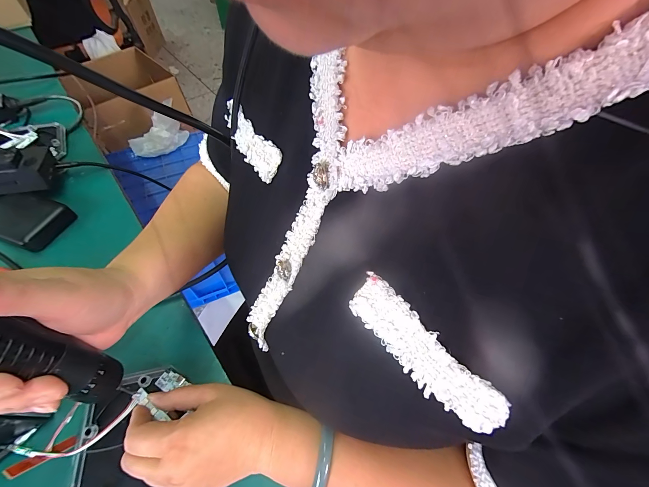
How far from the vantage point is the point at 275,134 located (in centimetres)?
20.5

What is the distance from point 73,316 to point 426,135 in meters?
0.226

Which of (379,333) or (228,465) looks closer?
(379,333)

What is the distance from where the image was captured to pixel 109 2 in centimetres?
152.9

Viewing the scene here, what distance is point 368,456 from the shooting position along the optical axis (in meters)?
0.229

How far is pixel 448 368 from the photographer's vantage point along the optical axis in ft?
0.425

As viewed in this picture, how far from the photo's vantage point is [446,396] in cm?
13.2

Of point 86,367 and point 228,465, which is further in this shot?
point 228,465

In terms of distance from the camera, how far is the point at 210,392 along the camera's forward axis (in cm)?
26.2

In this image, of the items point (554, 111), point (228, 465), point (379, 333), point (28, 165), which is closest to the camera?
point (554, 111)

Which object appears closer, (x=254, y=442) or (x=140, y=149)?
(x=254, y=442)

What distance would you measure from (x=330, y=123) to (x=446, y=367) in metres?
0.141

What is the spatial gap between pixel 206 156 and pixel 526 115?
31.2 centimetres

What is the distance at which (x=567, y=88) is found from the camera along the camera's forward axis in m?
0.091

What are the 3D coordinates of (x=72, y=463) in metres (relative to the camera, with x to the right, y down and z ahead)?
(-0.229, 0.199, 0.259)

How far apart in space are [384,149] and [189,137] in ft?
3.987

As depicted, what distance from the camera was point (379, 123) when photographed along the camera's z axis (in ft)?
0.475

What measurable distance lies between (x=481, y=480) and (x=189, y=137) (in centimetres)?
128.8

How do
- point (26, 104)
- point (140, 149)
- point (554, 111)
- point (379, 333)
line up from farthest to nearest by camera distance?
point (140, 149) > point (26, 104) > point (379, 333) > point (554, 111)

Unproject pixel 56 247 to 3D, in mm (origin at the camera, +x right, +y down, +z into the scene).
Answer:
(-375, 6, 399)

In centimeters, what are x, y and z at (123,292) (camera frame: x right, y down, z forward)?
(-14.9, 3.6, 21.1)

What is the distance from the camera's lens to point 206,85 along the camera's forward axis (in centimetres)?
207.9

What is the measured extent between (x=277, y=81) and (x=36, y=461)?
37.2 centimetres
